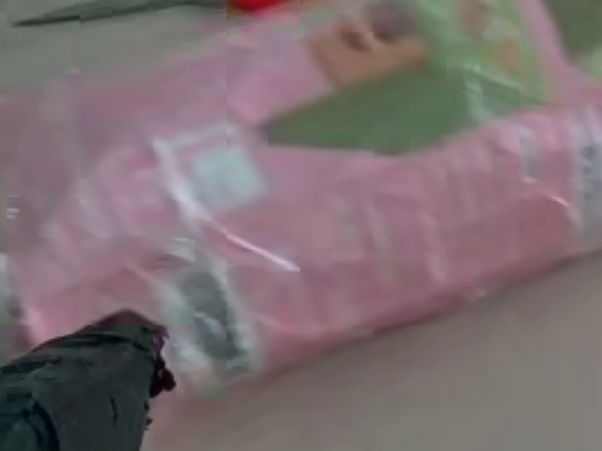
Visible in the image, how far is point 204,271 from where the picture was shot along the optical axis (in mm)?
174

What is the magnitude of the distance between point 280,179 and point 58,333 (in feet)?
0.17

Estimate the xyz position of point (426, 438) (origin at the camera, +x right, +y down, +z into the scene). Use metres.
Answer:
(0.025, 0.043, 0.177)

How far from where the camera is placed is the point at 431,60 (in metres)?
0.18

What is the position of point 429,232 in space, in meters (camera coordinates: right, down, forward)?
(0.027, 0.002, 0.186)

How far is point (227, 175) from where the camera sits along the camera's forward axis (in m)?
0.18

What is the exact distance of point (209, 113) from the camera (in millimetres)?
181

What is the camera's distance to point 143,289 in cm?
17.2

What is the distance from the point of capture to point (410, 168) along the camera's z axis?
7.08 inches

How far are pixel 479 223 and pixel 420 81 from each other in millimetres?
33

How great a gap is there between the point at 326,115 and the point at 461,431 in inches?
2.69

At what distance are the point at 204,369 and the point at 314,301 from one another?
0.03 meters

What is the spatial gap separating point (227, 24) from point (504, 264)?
154 millimetres

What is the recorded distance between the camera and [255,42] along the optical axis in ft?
0.63

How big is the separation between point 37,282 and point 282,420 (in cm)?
5.7

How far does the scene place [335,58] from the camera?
18.4cm

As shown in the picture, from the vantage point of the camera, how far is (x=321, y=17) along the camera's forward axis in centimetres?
19.2

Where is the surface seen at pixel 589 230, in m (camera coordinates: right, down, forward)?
(0.065, 0.001, 0.199)
